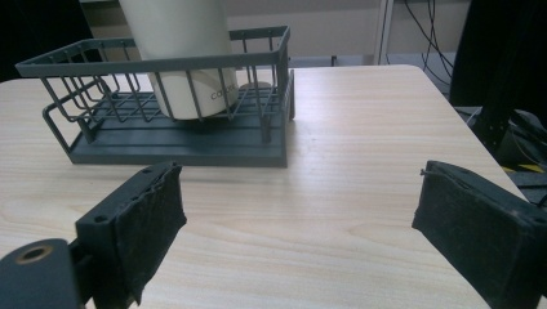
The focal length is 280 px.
How much farther than the spot at pixel [67, 134] is the spot at pixel [481, 34] from the camera?
739 mm
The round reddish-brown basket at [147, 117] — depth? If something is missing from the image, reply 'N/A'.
N/A
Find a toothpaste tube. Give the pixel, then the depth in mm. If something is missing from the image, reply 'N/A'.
N/A
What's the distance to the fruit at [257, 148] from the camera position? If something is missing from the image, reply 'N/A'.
N/A
